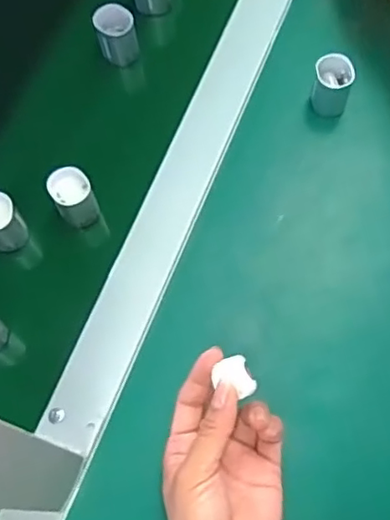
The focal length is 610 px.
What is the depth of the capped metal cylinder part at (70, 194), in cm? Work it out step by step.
Opposite edges: (57, 168), (90, 227)
True size ≈ 4.9 cm
Size in the image = √((90 − 57)² + (227 − 168)²) = 68 px
Distance from the camera = focal length × true size ÷ size in the image = 610 × 4.9 ÷ 68 = 44.0 cm
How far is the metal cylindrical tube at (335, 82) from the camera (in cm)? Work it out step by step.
Opposite edges: (338, 53), (327, 119)
True size ≈ 5.2 cm
Size in the image = √((338 − 327)² + (119 − 53)²) = 67 px
Distance from the camera = focal length × true size ÷ size in the image = 610 × 5.2 ÷ 67 = 47.3 cm
